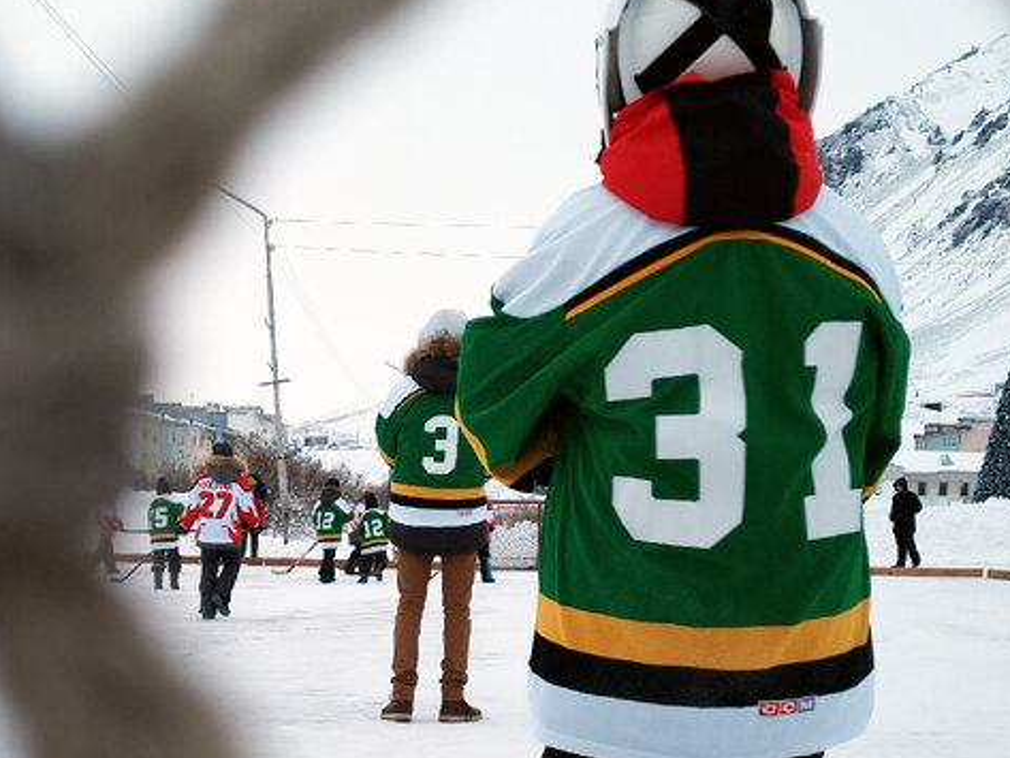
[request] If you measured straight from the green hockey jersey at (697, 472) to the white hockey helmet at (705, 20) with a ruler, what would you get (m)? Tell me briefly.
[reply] About 0.5 m, straight-line.
